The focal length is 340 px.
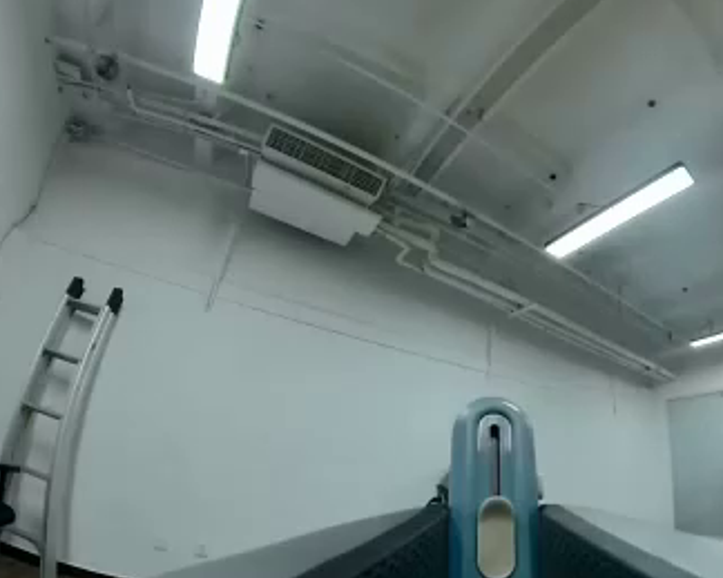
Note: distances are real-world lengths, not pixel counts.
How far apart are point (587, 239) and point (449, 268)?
66.6cm

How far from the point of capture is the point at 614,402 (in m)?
2.004

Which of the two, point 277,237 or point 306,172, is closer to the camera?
point 306,172

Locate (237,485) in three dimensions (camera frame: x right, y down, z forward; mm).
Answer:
(-504, 694, 1161)

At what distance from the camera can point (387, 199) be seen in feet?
5.081

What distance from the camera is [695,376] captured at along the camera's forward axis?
187.2 centimetres

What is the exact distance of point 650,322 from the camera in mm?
2029

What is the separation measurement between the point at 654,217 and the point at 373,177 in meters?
1.510

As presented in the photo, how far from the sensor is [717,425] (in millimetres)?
1513

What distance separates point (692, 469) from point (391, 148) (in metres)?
3.270

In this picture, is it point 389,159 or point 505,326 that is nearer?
point 389,159

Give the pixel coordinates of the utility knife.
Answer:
(494, 567)

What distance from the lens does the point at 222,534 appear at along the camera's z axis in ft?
3.459

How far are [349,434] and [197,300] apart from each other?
83.8cm

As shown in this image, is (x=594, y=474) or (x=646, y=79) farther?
(x=594, y=474)

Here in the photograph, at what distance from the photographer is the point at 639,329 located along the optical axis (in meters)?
2.161

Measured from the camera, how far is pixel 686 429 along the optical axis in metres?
1.761

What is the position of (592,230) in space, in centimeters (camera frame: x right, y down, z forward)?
(94.4, -28.9, 119.4)
